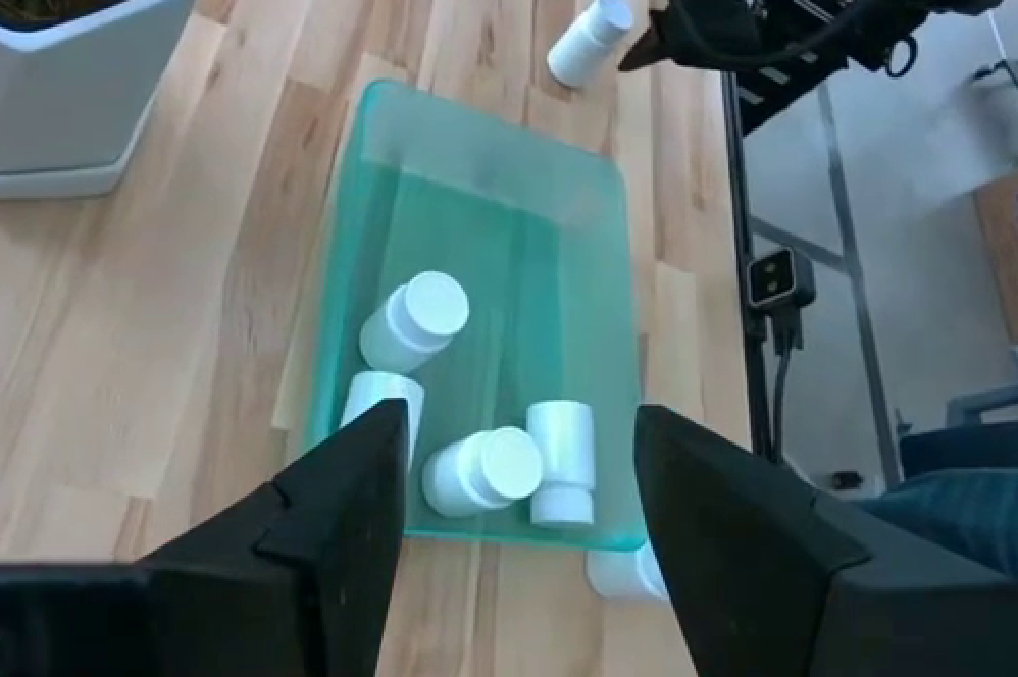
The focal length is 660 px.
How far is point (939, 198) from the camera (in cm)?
292.3
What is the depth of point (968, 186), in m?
3.099
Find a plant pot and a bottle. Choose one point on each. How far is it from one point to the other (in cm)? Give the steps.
Plant pot: pixel (15, 105), depth ≈ 25.7 cm
Bottle: pixel (415, 325), depth ≈ 33.4 cm
Offset across the image ≈ 17.4 cm
Depth offset = 33.4 − 25.7 = 7.7 cm
Distance = √(offset across the image² + depth offset²) = √(17.4² + 7.7²) = 19.0 cm
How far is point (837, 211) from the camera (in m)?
2.486
